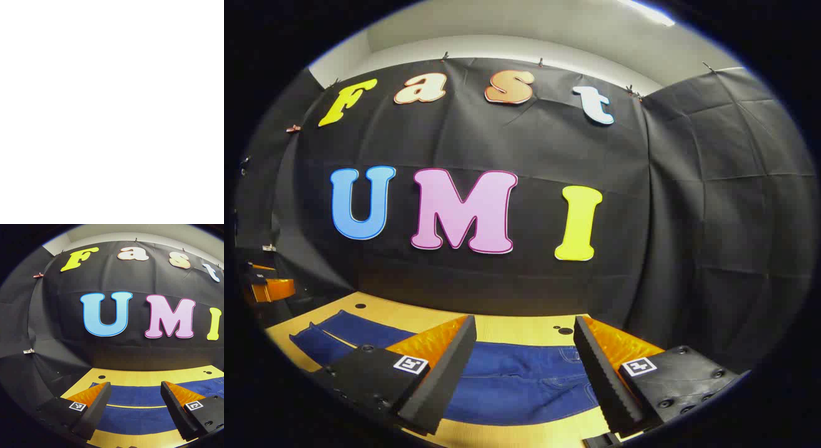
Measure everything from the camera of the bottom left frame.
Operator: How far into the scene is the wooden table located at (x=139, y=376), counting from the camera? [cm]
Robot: 62.0 cm.
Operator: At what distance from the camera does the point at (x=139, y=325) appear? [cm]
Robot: Close to 61.3 cm.
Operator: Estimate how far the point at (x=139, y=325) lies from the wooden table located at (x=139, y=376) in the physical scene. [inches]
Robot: 15.6 in
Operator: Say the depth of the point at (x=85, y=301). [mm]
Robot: The depth is 625 mm.
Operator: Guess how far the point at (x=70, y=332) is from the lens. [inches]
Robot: It's roughly 27.5 in from the lens.
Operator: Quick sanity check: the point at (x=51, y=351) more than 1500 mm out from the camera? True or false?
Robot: false
